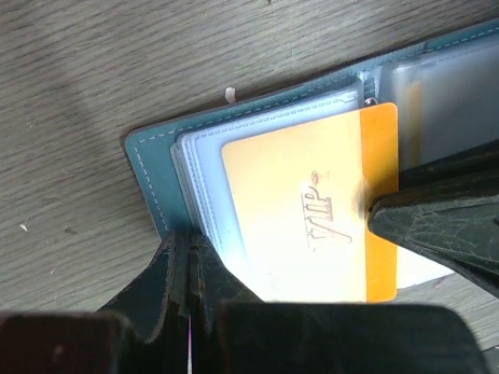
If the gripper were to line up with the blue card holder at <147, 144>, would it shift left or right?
Left
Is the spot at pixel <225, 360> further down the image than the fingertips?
Yes
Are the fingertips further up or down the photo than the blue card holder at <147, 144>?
Down
